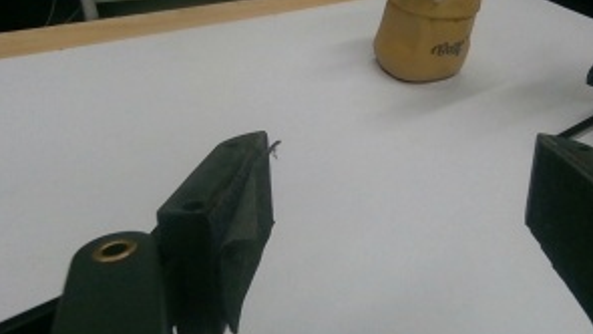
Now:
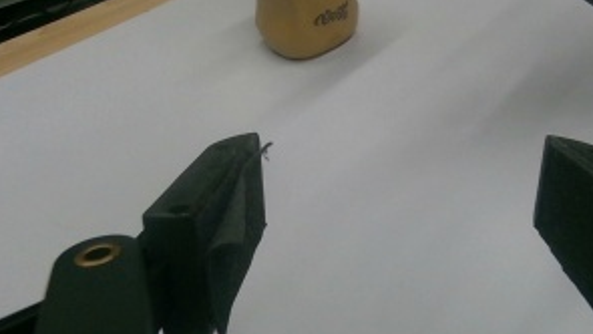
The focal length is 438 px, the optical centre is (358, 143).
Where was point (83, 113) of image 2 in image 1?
[211, 78]
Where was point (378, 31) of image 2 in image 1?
[479, 77]
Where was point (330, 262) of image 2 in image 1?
[420, 252]
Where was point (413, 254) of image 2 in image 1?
[499, 266]
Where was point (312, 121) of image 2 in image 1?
[413, 134]
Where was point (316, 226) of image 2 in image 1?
[409, 219]
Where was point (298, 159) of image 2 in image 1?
[397, 161]
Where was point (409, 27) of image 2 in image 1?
[508, 80]
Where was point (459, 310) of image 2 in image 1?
[541, 327]
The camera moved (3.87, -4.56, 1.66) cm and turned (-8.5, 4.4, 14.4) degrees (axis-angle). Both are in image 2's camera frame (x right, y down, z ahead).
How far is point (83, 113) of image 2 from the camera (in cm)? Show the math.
In image 1: (211, 78)
Lens distortion: small
Without the rotation = (211, 78) rotated by (8.5, -4.4, -14.4) degrees = (147, 53)
Disparity in x = 147 - 83 = 64 px
Pixels from centre = 147 - 358 = -211 px
Depth = (focal length * move right - pixels from centre * move ahead) / disparity = (438 * 3.87 - (-211) * 1.66) / 64 = (1695.06 - (-350.26)) / 64 = 2045.32 / 64 = 32.0 cm
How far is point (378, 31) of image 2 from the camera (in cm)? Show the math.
In image 1: (479, 77)
Lens distortion: small
Without the rotation = (479, 77) rotated by (8.5, -4.4, -14.4) degrees = (419, -14)
Disparity in y = -14 - 31 = -45 px
Pixels from centre = -14 - 143 = -157 px
Depth = (focal length * move down - pixels from centre * move ahead) / disparity = (438 * (-4.56) - (-157) * 1.66) / (-45) = (-1997.28 - (-260.62)) / (-45) = -1736.66 / (-45) = 38.6 cm
